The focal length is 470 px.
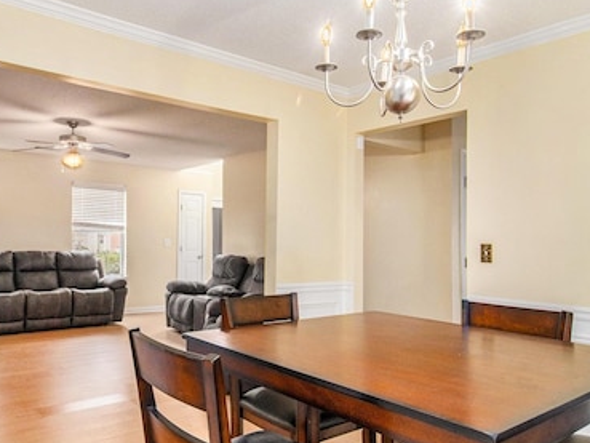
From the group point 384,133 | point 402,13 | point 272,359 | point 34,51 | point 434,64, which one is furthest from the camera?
point 384,133

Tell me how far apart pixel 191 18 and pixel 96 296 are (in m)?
4.72

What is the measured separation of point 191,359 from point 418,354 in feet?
2.59

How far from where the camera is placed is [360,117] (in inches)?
151

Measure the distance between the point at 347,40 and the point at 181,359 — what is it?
246cm

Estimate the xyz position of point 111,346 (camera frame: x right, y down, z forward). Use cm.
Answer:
(-210, 142, 511)

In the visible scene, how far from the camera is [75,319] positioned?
610cm

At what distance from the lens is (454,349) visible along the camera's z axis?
1.58m

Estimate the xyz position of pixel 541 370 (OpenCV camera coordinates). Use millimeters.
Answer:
(666, 410, 1323)

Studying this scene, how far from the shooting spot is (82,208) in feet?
23.8

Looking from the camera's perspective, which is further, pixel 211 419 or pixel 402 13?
pixel 402 13

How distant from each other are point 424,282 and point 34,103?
13.4ft

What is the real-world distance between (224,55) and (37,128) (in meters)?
3.31

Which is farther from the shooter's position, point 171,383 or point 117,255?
point 117,255

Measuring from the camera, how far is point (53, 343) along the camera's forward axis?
5.21m

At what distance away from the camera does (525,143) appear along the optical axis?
296 cm

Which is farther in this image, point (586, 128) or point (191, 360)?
point (586, 128)

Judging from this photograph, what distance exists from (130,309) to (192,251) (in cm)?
150

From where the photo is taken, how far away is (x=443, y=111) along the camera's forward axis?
331cm

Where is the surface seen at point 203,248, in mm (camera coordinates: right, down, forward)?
(-1699, 514, 8521)

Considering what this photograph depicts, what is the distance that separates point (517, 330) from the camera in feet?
6.53

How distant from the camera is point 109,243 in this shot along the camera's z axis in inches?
298

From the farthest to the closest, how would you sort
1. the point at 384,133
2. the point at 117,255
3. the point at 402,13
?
1. the point at 117,255
2. the point at 384,133
3. the point at 402,13
